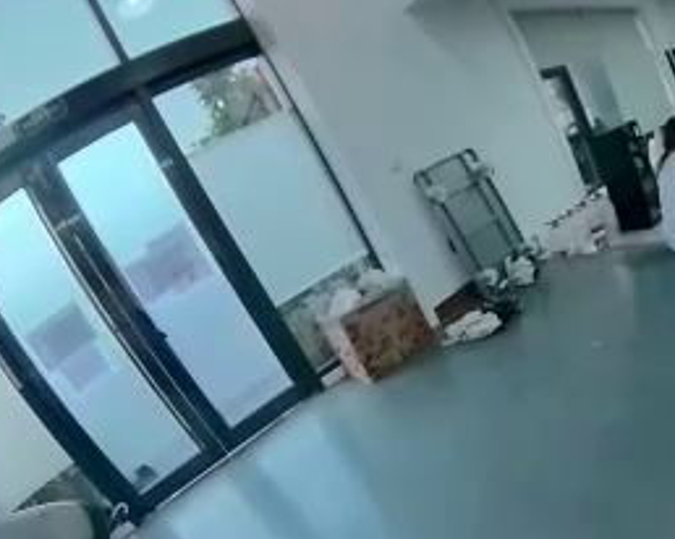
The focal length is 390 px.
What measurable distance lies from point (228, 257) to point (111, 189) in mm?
897

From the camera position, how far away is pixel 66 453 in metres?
2.159

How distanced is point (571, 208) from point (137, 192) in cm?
370.6

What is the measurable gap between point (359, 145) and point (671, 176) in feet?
6.483

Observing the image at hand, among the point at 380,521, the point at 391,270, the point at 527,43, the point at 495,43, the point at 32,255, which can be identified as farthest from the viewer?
the point at 527,43

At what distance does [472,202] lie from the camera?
3.031 meters

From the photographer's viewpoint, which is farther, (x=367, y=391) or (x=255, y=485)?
(x=367, y=391)

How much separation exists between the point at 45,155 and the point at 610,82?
603.7 cm

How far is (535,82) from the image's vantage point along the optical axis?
361.5 centimetres

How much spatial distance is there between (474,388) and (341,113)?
6.800 feet

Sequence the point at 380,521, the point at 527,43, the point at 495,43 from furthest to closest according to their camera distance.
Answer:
the point at 527,43, the point at 495,43, the point at 380,521

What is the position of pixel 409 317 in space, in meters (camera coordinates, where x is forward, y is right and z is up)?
(2.648, 0.487, -0.319)

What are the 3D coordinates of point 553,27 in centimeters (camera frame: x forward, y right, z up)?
(420.8, 241.9, 302.0)

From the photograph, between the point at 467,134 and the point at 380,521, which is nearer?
the point at 380,521

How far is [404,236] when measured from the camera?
2.912 m

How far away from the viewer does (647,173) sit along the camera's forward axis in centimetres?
338.0

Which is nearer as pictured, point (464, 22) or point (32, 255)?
point (32, 255)

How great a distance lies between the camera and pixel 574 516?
0.829m

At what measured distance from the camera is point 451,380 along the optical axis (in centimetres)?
197.6

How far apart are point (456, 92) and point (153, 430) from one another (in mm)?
3437

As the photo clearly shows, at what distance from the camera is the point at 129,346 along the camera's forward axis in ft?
7.956

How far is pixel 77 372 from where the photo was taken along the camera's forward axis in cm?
228.7

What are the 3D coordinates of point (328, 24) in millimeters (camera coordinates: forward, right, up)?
(2861, -93, 1809)
